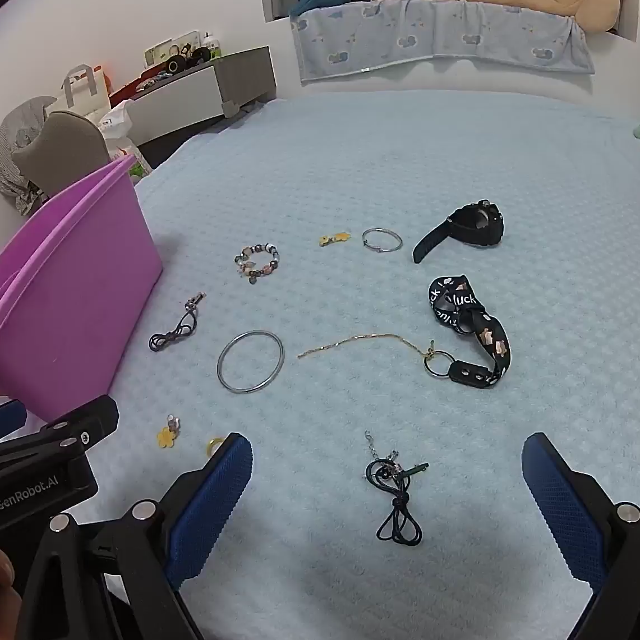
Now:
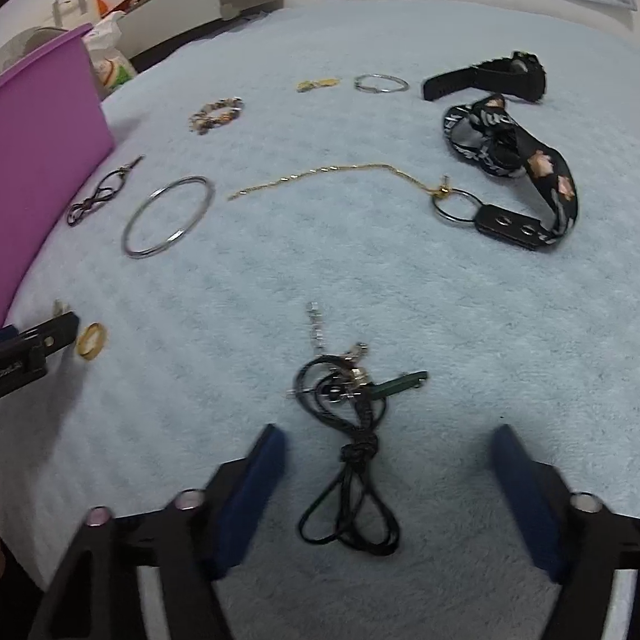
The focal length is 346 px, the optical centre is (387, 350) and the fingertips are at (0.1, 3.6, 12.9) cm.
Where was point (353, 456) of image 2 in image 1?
[398, 503]
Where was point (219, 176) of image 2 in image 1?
[284, 335]
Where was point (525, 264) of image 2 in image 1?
[477, 397]
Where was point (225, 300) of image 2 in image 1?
[317, 429]
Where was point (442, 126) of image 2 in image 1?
[429, 295]
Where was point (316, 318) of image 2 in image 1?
[370, 439]
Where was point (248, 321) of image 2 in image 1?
[333, 441]
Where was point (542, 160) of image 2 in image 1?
[487, 335]
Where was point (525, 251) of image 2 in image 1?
[477, 389]
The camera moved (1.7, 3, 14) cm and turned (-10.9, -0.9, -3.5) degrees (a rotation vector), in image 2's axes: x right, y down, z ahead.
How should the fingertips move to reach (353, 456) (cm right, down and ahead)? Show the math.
Match in image 1: (398, 503)
Lens distortion: small
Without the rotation = (398, 503) rotated by (10.9, 0.9, 3.5) degrees = (396, 430)
Disparity in x = 396 - 353 = 43 px
Pixels from centre = 396 - 387 = 9 px
Depth = (focal length × move right - pixels from centre × move ahead) / disparity = (346 × 1.7 - 9 × 14) / 43 = (588.2 - 126) / 43 = 462.2 / 43 = 10.7 cm
Right of the camera = (x - centre x) × depth / focal length = (353 - 387) × 10.7 / 346 = -1.1 cm
Down from the camera = (y - centre y) × depth / focal length = (456 - 350) × 10.7 / 346 = 3.3 cm
Offset = (right, down, depth) - fingertips = (-1.1, 3.3, 10.7) - (0.1, 3.6, 12.9) = (-1.2, -0.3, -2.2) cm
Would the fingertips close on that exact spot? yes
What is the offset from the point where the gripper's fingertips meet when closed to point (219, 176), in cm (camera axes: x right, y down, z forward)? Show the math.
Match in image 1: (284, 335)
Lens distortion: too large to triangulate
Depth ≈ 18.8 cm
Right of the camera ≈ -11.1 cm
Down from the camera ≈ -11.5 cm
Offset = (right, down, depth) - fingertips = (-11.1, -11.5, 18.8) - (0.1, 3.6, 12.9) = (-11.2, -15.1, 5.9) cm
Would the fingertips close on that exact spot? no
